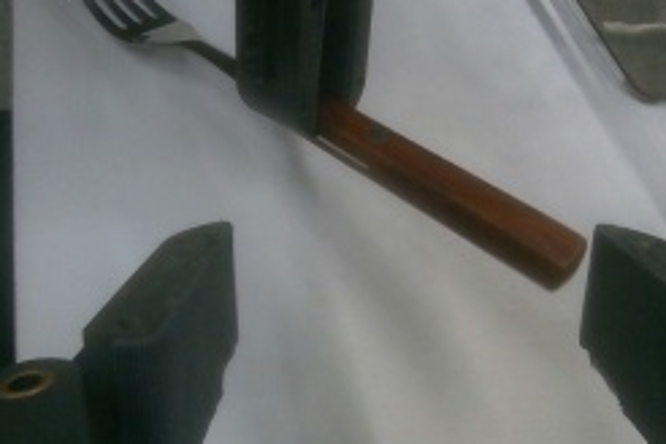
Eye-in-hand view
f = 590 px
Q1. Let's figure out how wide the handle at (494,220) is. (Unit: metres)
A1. 0.014 m

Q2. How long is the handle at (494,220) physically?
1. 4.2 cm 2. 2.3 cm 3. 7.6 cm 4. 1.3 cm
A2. 3. 7.6 cm

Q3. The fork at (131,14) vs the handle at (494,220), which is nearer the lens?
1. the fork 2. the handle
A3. 2. the handle

